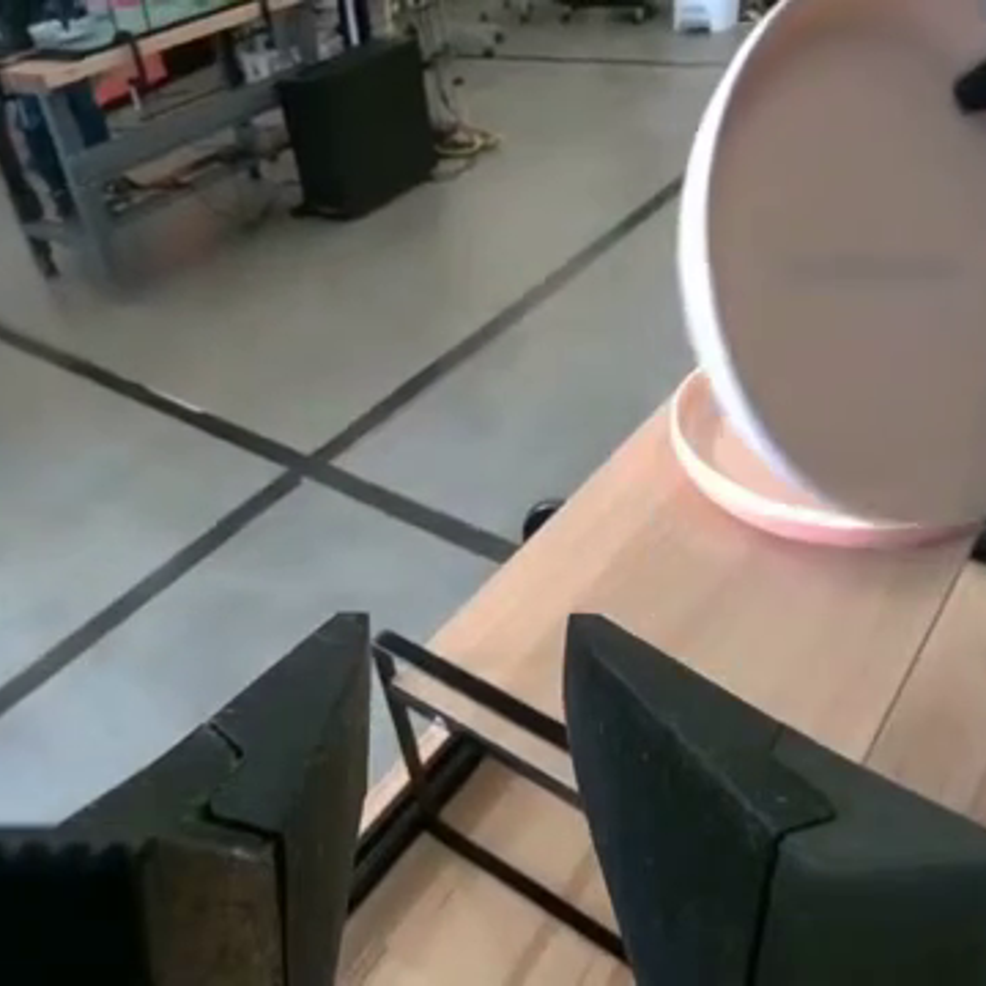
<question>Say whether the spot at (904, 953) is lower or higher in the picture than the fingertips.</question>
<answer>lower</answer>
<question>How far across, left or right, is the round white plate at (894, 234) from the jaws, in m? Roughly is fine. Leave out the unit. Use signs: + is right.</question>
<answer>0.17</answer>
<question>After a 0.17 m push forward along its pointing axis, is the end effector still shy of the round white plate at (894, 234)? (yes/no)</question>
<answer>yes</answer>
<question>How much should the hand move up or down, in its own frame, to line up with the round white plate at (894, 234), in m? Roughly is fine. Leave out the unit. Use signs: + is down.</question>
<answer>-0.04</answer>
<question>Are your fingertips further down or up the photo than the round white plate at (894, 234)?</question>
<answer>down</answer>
